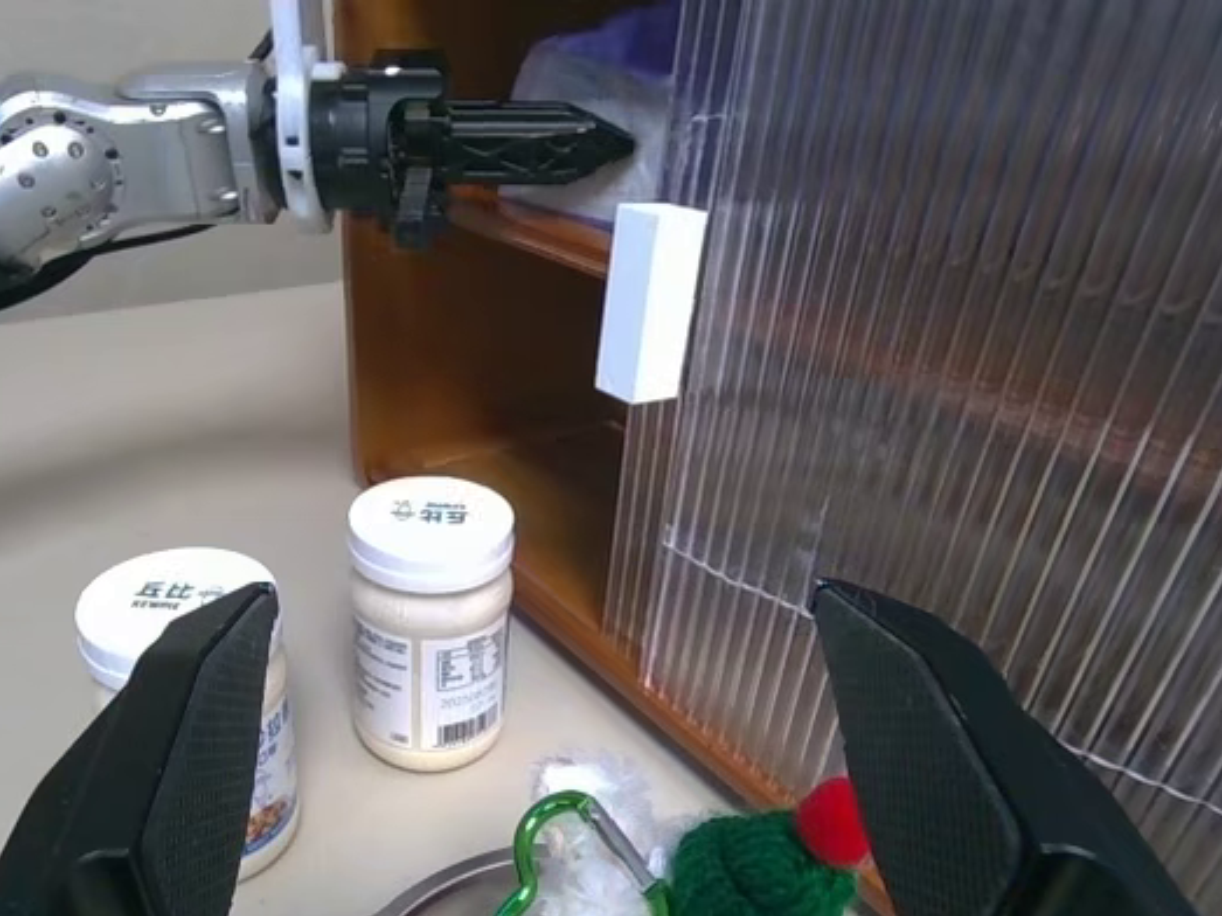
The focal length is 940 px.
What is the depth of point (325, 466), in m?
0.512
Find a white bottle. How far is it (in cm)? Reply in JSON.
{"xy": [428, 538], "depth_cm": 29.6}
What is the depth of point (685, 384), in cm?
28.5
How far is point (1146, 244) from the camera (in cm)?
18.0
